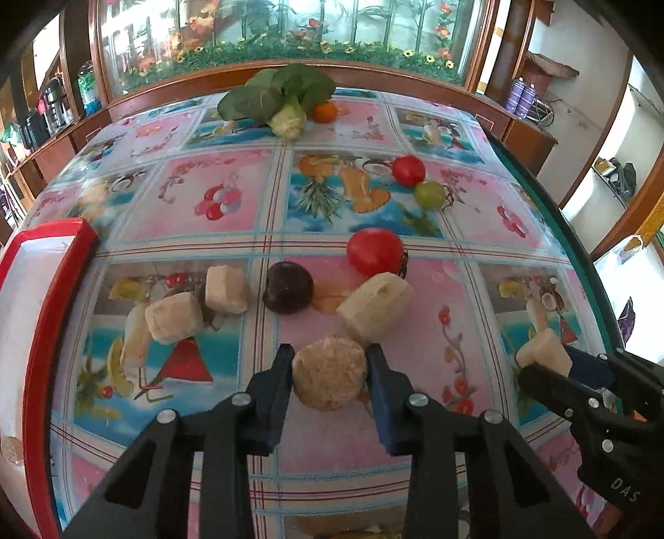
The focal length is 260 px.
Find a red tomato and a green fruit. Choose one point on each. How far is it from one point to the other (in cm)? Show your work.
Red tomato: at (375, 251), depth ≈ 14.0 cm
Green fruit: at (429, 193), depth ≈ 18.8 cm
Difference across the image ≈ 8.0 cm
Depth difference = 18.8 − 14.0 = 4.8 cm
Straight-line distance = √(difference across the image² + depth difference²) = √(8.0² + 4.8²) = 9.3 cm
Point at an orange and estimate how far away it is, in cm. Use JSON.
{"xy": [325, 112], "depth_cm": 26.8}
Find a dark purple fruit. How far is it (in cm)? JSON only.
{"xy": [288, 285], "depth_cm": 12.6}
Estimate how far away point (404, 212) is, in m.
0.196
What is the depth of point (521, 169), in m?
0.294
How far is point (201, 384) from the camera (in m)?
0.114
